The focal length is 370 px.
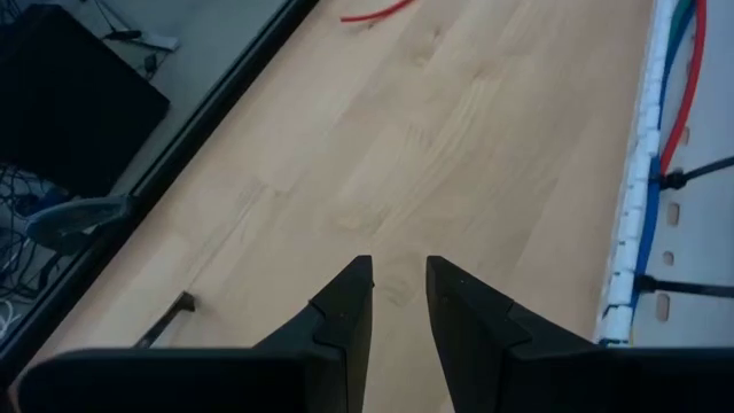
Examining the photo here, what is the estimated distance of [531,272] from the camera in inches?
8.00

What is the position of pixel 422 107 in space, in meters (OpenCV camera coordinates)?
(0.040, -0.078, 0.282)

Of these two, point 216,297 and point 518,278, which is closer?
point 518,278

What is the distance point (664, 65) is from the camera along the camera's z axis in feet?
0.703

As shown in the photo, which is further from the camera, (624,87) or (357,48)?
(357,48)

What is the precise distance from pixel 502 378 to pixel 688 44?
0.267 m

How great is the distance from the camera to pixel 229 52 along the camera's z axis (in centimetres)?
184.1

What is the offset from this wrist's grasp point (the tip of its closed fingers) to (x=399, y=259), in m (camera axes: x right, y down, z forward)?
(0.009, 0.012, 0.124)

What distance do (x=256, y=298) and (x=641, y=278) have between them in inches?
8.87

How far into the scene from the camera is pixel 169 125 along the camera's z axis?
1729 mm

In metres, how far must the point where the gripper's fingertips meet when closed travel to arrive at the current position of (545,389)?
0.061

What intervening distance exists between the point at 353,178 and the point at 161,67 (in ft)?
7.244

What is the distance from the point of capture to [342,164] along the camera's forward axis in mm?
284

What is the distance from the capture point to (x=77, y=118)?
1514mm

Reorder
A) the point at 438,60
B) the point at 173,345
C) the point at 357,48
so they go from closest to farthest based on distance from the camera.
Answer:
the point at 173,345 < the point at 438,60 < the point at 357,48

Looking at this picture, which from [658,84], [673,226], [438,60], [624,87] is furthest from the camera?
[438,60]

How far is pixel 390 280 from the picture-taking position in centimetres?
23.0

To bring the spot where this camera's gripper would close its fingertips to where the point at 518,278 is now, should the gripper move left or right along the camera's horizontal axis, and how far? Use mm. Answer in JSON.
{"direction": "right", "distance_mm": 72}

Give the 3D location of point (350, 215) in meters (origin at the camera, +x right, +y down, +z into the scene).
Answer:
(-0.014, 0.004, 0.262)

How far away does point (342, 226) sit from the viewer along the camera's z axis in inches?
10.22

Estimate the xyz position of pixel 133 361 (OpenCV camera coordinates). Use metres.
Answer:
(-0.022, 0.014, 0.035)

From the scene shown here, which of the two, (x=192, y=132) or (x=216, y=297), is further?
(x=192, y=132)

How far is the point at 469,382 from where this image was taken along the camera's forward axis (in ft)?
0.247

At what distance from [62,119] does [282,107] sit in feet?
5.386

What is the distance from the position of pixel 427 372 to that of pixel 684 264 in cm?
13.3

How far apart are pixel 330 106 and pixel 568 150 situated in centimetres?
18.7

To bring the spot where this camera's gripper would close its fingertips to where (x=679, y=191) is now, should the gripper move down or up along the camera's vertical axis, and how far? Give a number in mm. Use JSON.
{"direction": "up", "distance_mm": 29}
